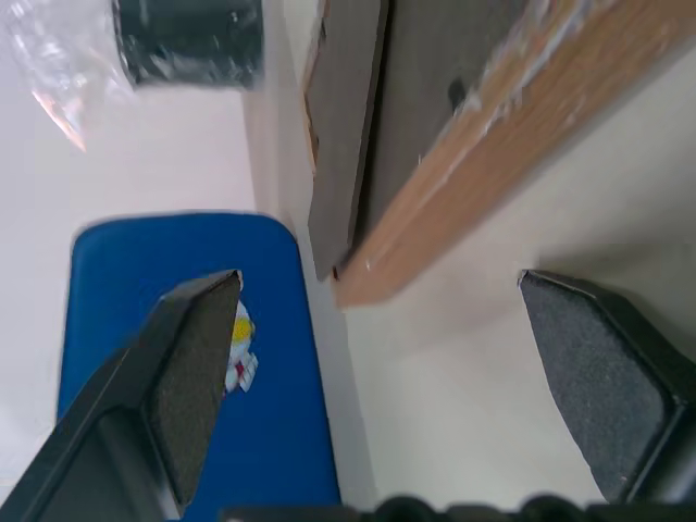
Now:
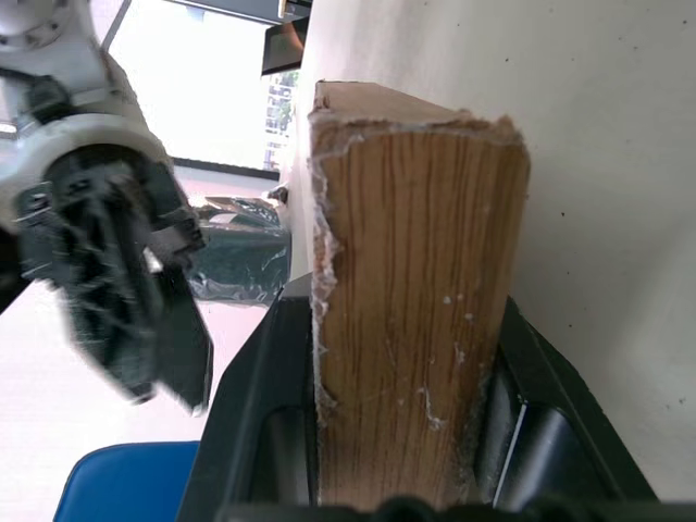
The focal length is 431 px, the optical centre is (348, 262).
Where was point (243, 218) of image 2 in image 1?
out of view
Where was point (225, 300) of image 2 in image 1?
[194, 76]
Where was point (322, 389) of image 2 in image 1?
moved
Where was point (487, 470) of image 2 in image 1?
out of view
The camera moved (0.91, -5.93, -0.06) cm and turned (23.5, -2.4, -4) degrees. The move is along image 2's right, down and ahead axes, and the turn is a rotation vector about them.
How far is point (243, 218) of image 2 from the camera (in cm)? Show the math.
Match in image 1: out of view, so can't triangulate
Depth by eye ≈ 60.1 cm
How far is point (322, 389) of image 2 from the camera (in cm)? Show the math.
Match in image 1: it moved, so can't triangulate
Depth by eye ≈ 6.3 cm
